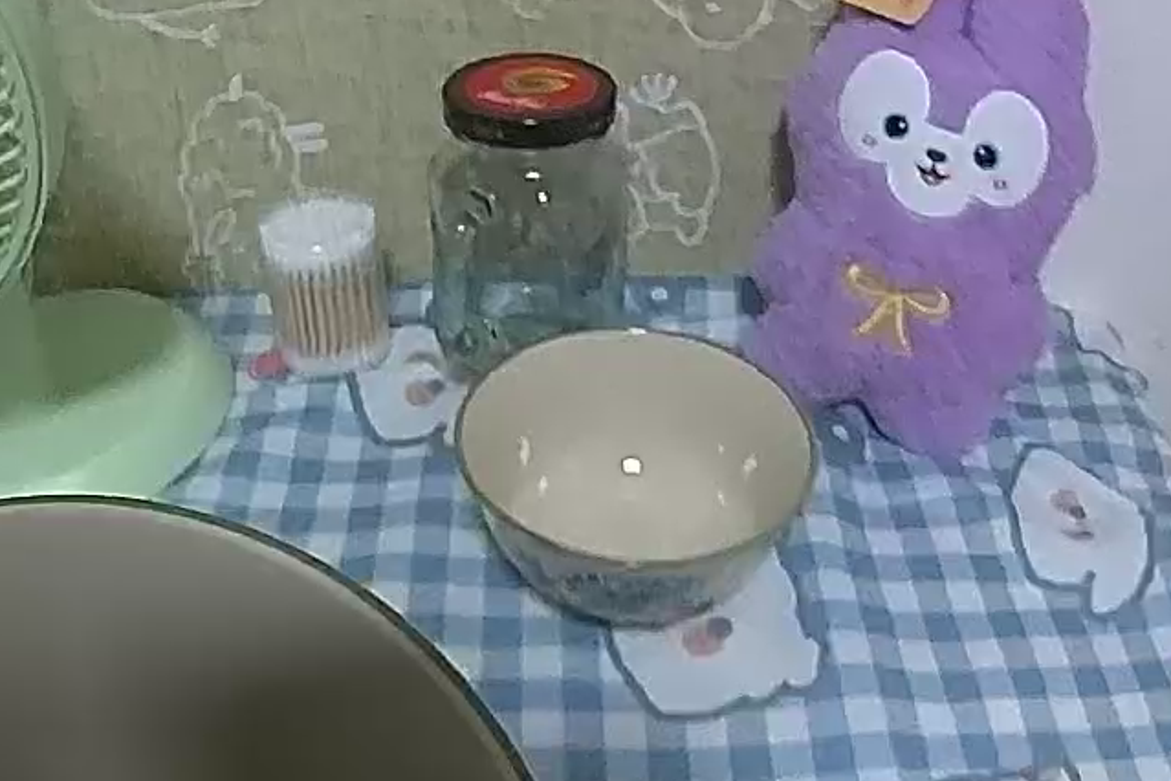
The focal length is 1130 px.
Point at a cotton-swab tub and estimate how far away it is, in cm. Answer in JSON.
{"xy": [325, 285], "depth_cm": 48.5}
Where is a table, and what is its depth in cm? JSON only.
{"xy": [953, 725], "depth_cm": 37.9}
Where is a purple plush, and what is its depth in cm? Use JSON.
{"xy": [926, 211], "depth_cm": 42.0}
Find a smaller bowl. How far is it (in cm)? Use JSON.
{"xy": [636, 468], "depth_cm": 43.0}
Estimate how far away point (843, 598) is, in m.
0.413
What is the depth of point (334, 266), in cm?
48.0
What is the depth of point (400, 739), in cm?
11.4
